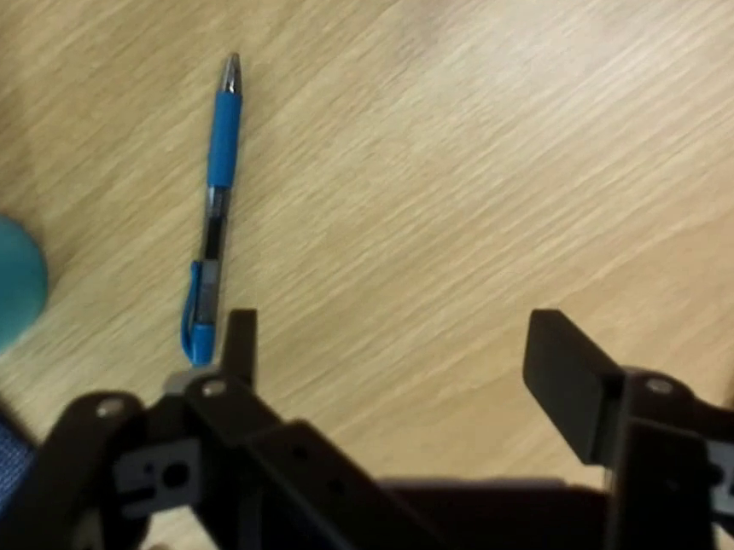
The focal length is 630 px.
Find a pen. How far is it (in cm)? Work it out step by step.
Position in the image: (200, 309)
Edges: (194, 365), (230, 55)
Apparent size = √((230 − 194)² + (365 − 55)²) = 312 px
Actual size ≈ 13.2 cm
Depth = focal length × actual size / apparent size = 630 × 13.2 / 312 = 26.7 cm
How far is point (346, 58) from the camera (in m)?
0.252
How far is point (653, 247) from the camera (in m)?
0.258
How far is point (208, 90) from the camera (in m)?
0.258
